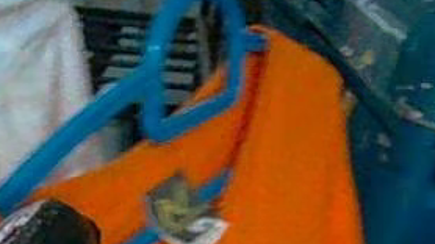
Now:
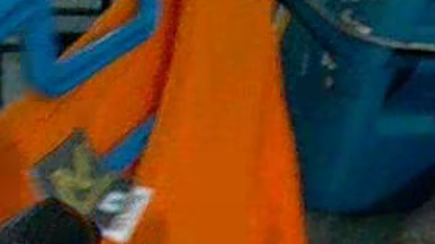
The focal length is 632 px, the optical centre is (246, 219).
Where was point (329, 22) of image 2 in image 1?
[387, 106]
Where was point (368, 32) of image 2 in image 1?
[419, 116]
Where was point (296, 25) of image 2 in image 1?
[361, 108]
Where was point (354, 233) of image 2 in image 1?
out of view
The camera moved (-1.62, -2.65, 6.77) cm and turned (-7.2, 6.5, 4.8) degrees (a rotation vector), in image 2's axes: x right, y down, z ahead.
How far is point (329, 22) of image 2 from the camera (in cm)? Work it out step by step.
Same point in image 1: (387, 106)
Lens distortion: small
With the camera's turn undone = (387, 106) rotated by (7.2, -6.5, -4.8) degrees = (303, 16)
Disparity in x = 303 - 329 = -26 px
Pixels from centre = 303 - 246 = 57 px
Depth = (focal length * move right - pixels from centre * move ahead) / disparity = (632 * (-1.62) - 57 * 6.77) / (-26) = (-1023.84 - 385.89) / (-26) = -1409.73 / (-26) = 54.2 cm
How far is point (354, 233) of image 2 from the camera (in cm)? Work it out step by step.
Same point in image 1: out of view, so can't triangulate
Estimated depth ~ 61.5 cm
